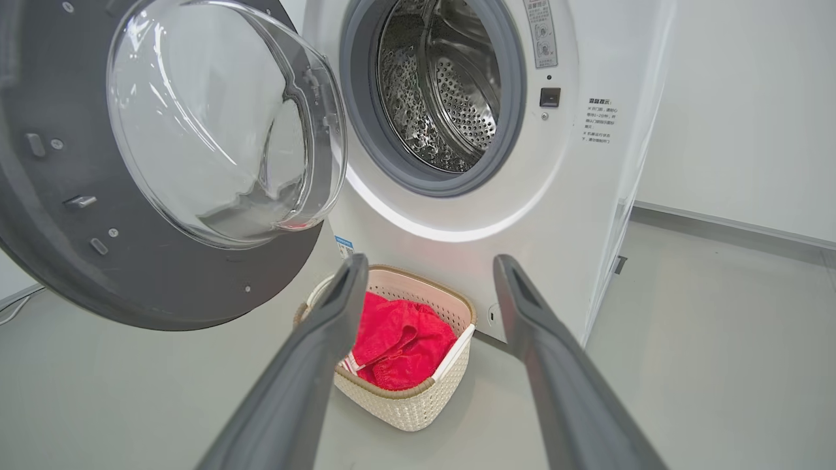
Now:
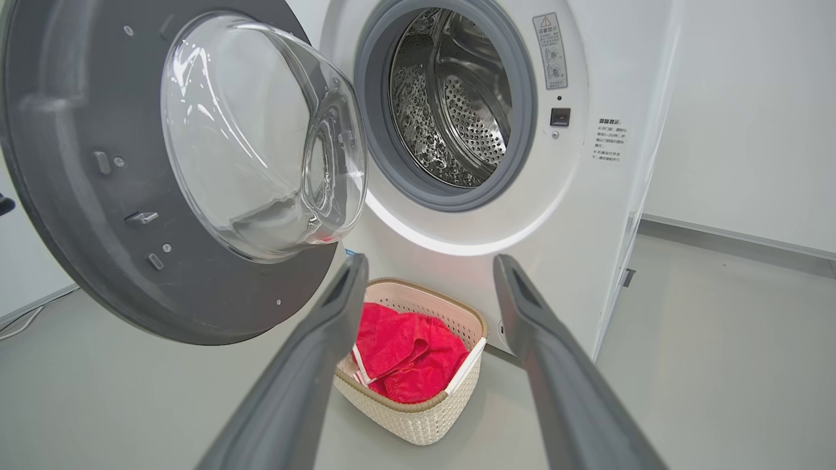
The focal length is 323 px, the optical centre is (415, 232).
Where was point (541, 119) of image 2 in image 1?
[531, 99]
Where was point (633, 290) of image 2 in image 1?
[624, 278]
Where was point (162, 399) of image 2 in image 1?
[150, 388]
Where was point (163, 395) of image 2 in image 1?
[152, 384]
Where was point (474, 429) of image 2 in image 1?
[463, 415]
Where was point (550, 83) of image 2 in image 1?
[540, 61]
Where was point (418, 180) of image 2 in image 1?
[409, 166]
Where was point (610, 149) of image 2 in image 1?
[601, 131]
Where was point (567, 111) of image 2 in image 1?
[557, 91]
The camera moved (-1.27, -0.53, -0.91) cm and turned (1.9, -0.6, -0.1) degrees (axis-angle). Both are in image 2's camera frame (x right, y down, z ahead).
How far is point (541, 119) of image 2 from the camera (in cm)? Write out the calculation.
Same point in image 1: (531, 99)
Lens distortion: small
With the camera's turn undone = (531, 99) rotated by (-1.9, 0.6, 0.1) degrees = (534, 111)
Shift in y = 111 − 119 = -8 px, too small to triangulate
Depth ≈ 38.1 cm
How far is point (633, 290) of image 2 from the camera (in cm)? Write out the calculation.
Same point in image 1: (624, 278)
Lens distortion: small
With the camera's turn undone = (624, 278) rotated by (-1.9, 0.6, 0.1) degrees = (630, 290)
Shift in x = 630 − 633 = -3 px, too small to triangulate
Depth ≈ 75.1 cm
